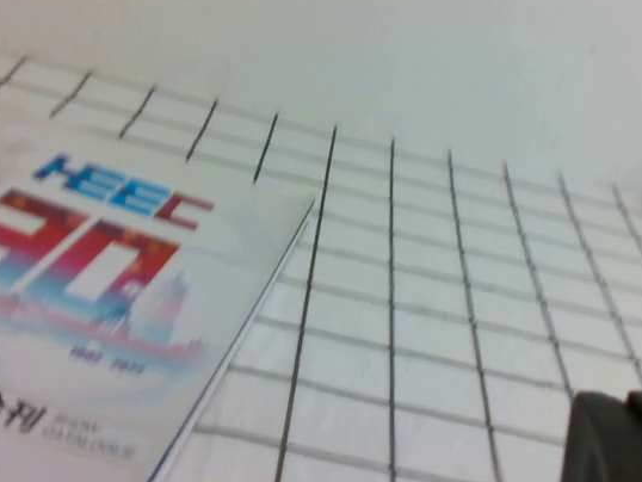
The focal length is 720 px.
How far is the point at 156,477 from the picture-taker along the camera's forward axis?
26.8 cm

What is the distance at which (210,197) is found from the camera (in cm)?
43.8

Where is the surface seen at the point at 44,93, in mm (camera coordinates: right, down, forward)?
(-197, -105, 526)

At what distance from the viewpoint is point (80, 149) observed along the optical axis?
17.78 inches

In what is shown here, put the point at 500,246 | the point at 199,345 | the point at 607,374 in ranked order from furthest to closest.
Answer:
the point at 500,246 → the point at 607,374 → the point at 199,345

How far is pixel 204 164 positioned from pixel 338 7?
154mm

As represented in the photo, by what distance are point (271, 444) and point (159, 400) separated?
0.05 meters

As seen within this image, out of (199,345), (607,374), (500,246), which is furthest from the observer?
(500,246)

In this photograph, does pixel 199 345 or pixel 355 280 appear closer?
pixel 199 345

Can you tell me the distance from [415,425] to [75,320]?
16.2 centimetres

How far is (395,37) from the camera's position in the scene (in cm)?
54.3

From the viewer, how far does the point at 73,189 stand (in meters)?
0.41

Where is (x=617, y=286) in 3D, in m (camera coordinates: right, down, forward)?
(0.199, 0.031, 0.485)

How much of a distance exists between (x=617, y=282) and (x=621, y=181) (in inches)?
5.99

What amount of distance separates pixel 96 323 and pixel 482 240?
0.896ft

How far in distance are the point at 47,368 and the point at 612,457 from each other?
0.26m

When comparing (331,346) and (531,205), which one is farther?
(531,205)

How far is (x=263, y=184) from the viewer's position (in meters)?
0.49

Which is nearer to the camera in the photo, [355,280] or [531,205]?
[355,280]

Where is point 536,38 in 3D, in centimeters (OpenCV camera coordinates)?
(15.9, -14.9, 53.8)

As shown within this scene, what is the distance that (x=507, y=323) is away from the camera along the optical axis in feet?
1.38

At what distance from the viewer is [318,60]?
0.56m

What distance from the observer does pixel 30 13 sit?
0.55m
